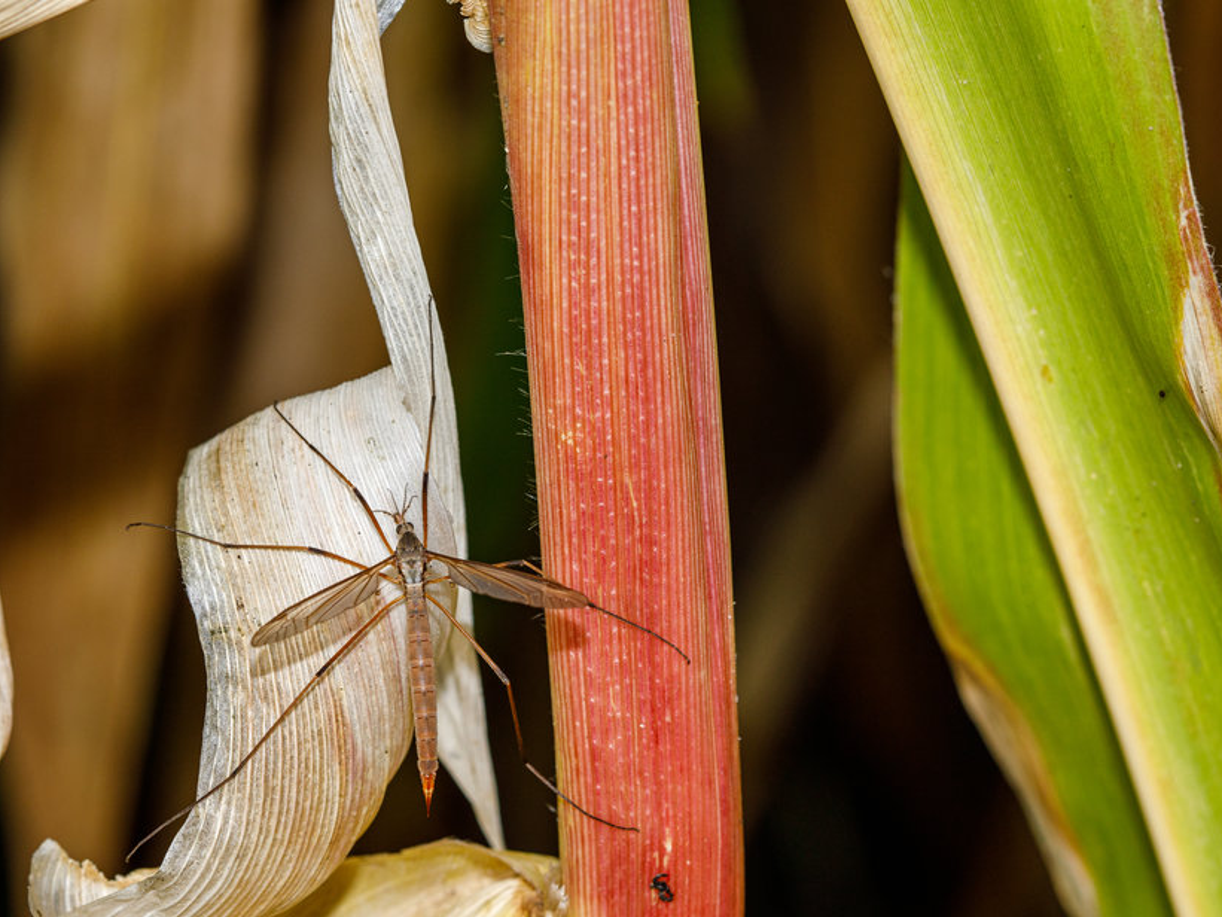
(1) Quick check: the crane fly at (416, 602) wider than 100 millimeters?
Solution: No
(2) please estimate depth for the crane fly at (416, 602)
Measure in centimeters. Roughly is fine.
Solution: 21
